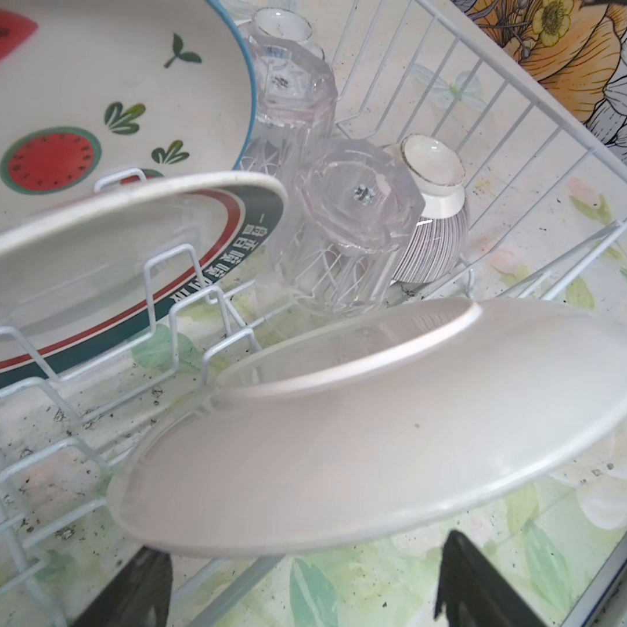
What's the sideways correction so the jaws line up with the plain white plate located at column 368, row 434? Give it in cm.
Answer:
Right by 1.2 centimetres.
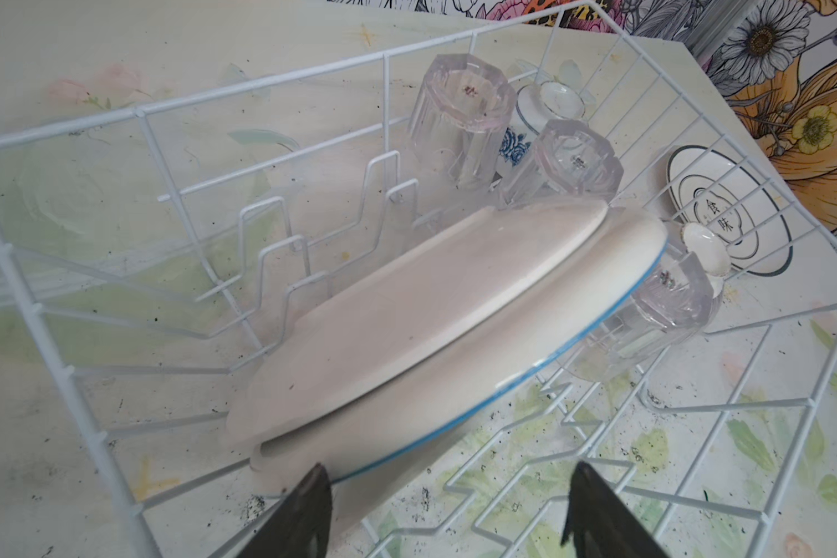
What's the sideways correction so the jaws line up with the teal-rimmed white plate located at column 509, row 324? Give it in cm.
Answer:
Right by 1.6 centimetres.
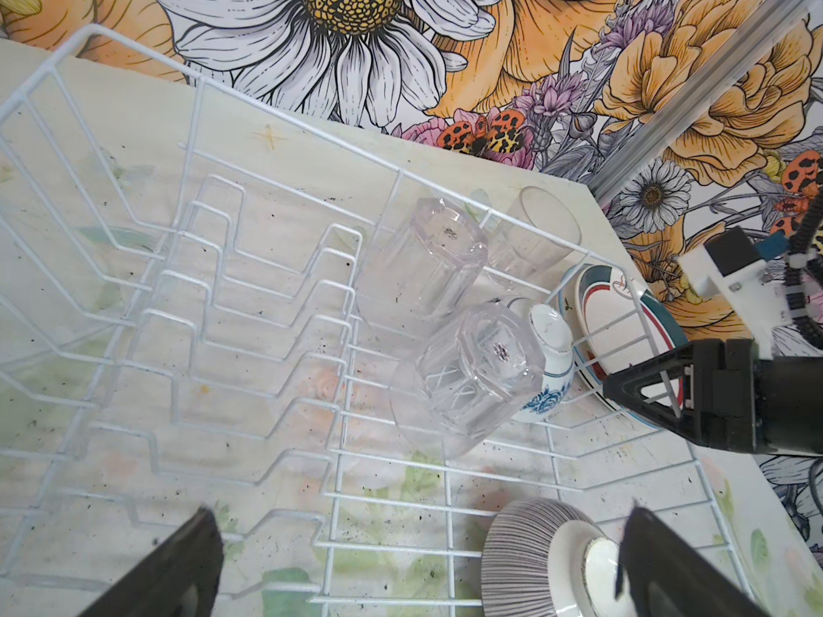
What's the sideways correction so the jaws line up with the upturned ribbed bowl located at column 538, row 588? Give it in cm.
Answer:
Right by 7.0 centimetres.
